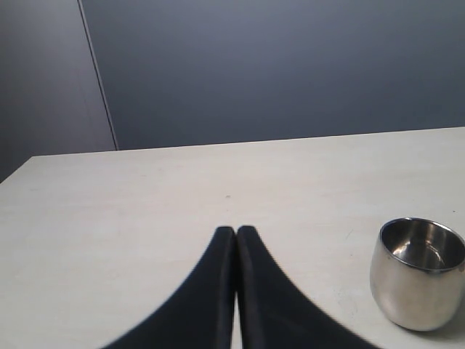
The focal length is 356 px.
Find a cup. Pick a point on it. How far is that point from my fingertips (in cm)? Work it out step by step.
Where the fingertips would meet: pixel (236, 253), depth ≈ 12.0 cm
Cup: pixel (420, 273), depth ≈ 29.9 cm
Ahead = object depth - fingertip depth = 29.9 - 12.0 = 17.9 cm
Right of the fingertips ≈ 15.5 cm
Down from the fingertips ≈ 6.4 cm
Distance = √(ahead² + right² + down²) = √(17.9² + 15.5² + 6.4²) = 24.5 cm
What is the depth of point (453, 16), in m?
0.853
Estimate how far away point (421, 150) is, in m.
0.662
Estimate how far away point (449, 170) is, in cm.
59.2
